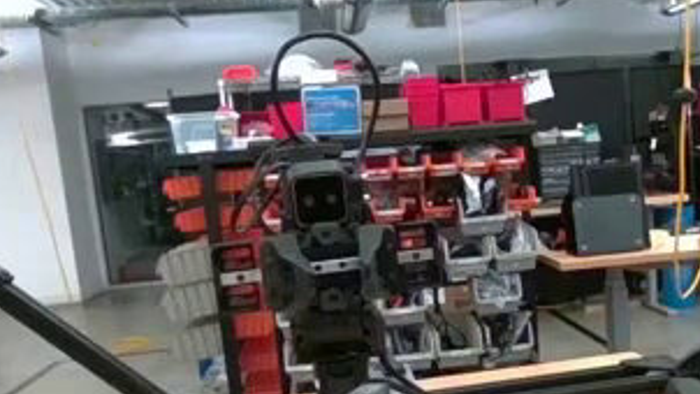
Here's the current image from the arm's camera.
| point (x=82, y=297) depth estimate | 18 feet. |
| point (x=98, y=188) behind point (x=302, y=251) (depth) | 16 feet. |
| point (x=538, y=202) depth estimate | 8 feet. |
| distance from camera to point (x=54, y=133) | 18 feet. |
